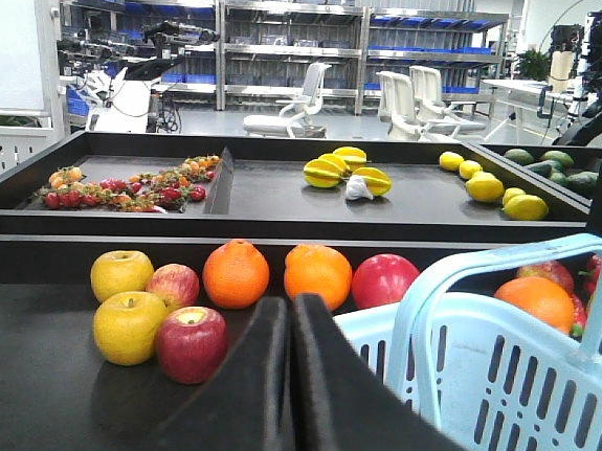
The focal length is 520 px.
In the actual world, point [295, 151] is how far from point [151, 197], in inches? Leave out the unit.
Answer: 21.8
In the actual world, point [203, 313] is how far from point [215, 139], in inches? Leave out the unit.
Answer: 38.1
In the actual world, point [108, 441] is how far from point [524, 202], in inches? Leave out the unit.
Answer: 36.0
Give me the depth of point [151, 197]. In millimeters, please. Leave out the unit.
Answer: 1062
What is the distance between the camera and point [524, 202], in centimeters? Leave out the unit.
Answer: 109.1
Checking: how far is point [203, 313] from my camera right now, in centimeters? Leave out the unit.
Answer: 56.9
